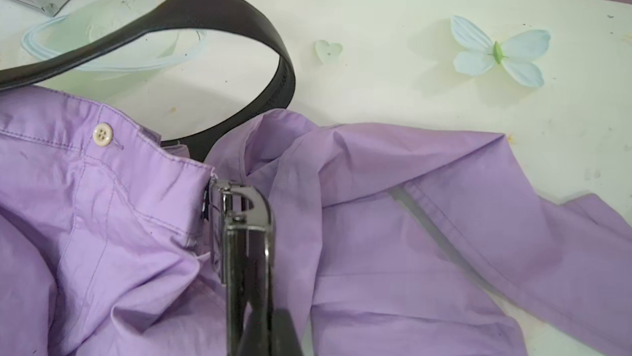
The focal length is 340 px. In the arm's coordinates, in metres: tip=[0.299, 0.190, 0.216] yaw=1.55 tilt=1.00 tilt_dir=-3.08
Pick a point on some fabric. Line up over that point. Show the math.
Fabric: at (22, 277)
Going straight down, the gripper lands at: (270, 323)
Error right in the image ~ -0.168 m
Error up in the image ~ 0.028 m
Image right, in the arm's axes = (cos(yaw), sin(yaw)) = (cos(1.55), sin(1.55)) = (0.021, 1.000)
Image up, in the arm's axes = (-sin(yaw), cos(yaw)) = (-1.000, 0.021)
Move = error right * image right + error up * image up = -0.168 * (0.021, 1.000) + 0.028 * (-1.000, 0.021) = (-0.032, -0.167) m
Goal = tip + move = (0.299, 0.190) + (-0.032, -0.167) = (0.267, 0.023) m
Length of the move = sqrt((-0.032)**2 + (-0.167)**2) = 0.170 m
Already lined up (within 0.02 m)? 0.170 >= 0.02, so no
